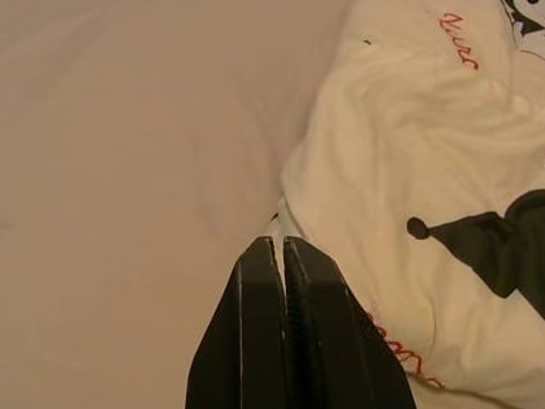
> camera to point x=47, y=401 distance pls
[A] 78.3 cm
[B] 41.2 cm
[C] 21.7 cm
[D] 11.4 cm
B
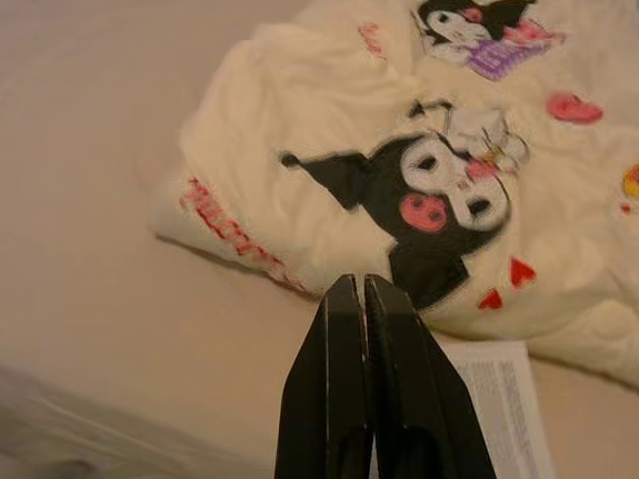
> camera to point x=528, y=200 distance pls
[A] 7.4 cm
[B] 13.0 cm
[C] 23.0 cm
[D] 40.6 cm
D
